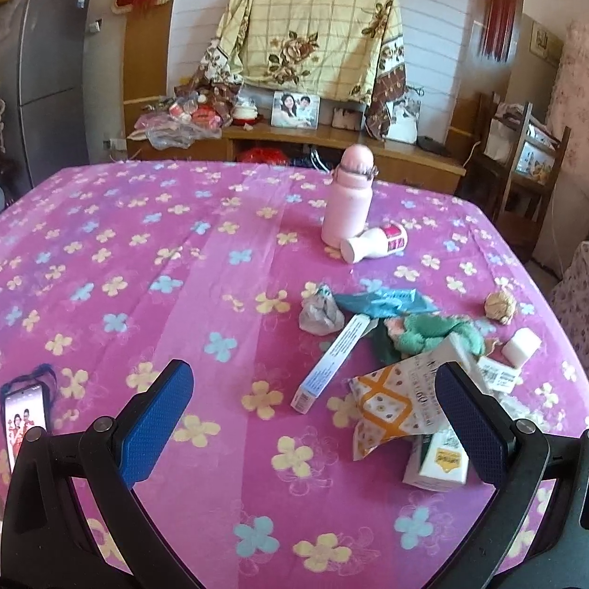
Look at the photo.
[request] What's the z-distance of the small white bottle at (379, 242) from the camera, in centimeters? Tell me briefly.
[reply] It's roughly 44.0 centimetres from the lens.
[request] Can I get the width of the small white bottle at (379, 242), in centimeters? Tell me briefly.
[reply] Maybe 4.6 centimetres.
